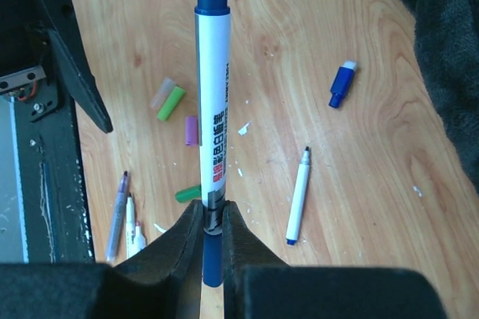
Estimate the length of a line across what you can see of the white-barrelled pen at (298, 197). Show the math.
Real size ≈ 8.7 cm
Opposite edges: (290, 244), (308, 146)
Size in pixels = √((308 − 290)² + (244 − 146)²) = 100 px
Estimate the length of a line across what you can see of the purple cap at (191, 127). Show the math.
Real size ≈ 3.2 cm
Opposite edges: (191, 115), (191, 146)
Size in pixels = 146 − 115 = 31 px
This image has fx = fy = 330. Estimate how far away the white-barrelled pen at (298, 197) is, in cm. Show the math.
Distance from the camera = focal length × real size ÷ size in pixels = 330 × 8.7 ÷ 100 = 28.7 cm
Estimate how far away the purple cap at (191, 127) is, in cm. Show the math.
Distance from the camera = focal length × real size ÷ size in pixels = 330 × 3.2 ÷ 31 = 34.1 cm
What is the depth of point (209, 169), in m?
0.12
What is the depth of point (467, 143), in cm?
18.7
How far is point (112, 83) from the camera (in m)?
0.41
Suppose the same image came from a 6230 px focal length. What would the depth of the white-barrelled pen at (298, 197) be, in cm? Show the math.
Distance from the camera = focal length × real size ÷ size in pixels = 6230 × 8.7 ÷ 100 = 542.0 cm
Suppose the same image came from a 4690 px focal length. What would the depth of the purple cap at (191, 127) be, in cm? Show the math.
Distance from the camera = focal length × real size ÷ size in pixels = 4690 × 3.2 ÷ 31 = 484.1 cm
